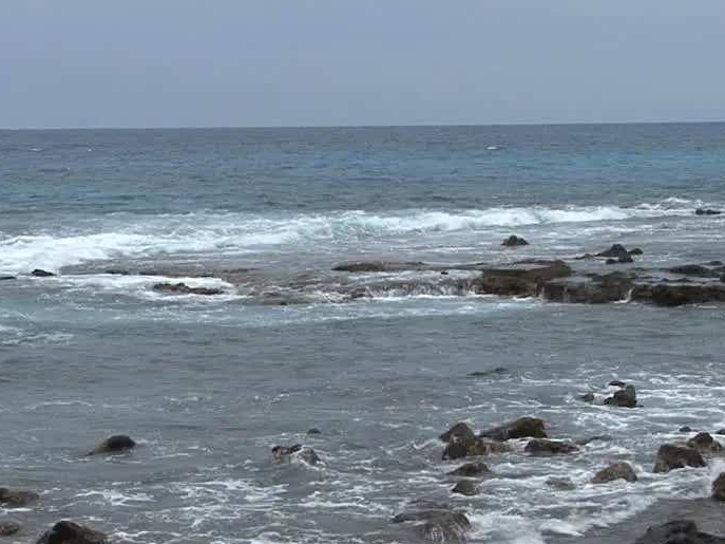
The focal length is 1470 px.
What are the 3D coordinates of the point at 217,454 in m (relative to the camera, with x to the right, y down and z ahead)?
(-1.63, 2.06, 16.43)

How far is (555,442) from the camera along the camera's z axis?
16528 mm

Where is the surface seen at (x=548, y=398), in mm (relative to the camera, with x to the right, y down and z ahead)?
(2450, 1673, 19403)

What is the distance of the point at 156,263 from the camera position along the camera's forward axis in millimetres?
37298

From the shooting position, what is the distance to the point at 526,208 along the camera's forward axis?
57.0m

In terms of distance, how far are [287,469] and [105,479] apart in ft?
6.34

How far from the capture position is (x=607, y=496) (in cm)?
1454

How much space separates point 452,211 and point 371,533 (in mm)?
42751

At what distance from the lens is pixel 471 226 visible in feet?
167

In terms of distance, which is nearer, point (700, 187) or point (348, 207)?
point (348, 207)

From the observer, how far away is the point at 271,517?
13.9 metres

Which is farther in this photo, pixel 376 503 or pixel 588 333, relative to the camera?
pixel 588 333

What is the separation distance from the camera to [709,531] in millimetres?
13368

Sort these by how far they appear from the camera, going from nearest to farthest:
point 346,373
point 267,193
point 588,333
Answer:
point 346,373 → point 588,333 → point 267,193

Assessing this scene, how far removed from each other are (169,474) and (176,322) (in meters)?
11.0

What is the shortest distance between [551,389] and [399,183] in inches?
2234

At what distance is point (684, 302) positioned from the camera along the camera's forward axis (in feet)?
94.3

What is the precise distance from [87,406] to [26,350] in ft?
15.5

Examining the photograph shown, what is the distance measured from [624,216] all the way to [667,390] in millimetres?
34671

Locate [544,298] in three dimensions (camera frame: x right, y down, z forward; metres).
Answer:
(3.68, 0.54, 29.87)

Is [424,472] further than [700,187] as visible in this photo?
No

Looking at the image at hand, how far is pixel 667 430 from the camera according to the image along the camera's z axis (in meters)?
17.3

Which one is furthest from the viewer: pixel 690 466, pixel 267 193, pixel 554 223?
pixel 267 193
